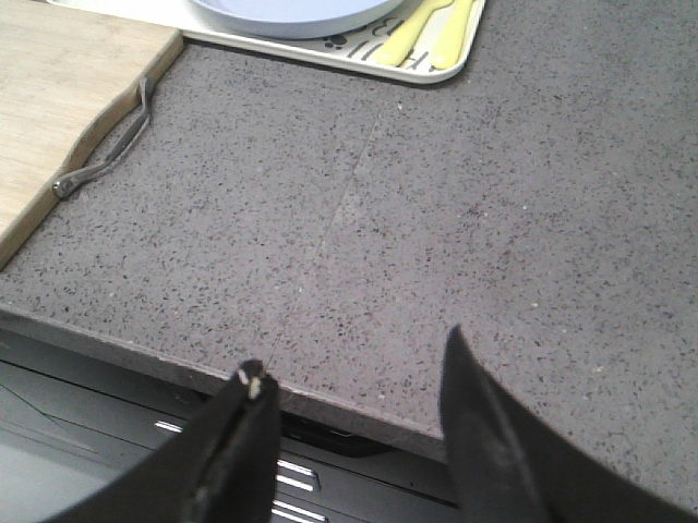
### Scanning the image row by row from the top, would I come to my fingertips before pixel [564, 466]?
Yes.

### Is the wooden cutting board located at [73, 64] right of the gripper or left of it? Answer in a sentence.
The lateral correction needed for the wooden cutting board is to the left.

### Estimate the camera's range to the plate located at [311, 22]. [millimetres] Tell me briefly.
The depth of the plate located at [311, 22] is 410 mm.

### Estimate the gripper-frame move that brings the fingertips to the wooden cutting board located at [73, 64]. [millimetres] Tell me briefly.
Go 212 mm left, 57 mm up and 334 mm forward.

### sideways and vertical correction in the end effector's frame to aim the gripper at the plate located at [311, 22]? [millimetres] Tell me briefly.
It's 32 mm left and 88 mm up.

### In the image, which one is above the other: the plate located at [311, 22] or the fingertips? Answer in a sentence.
In the image, the plate located at [311, 22] is above the fingertips.

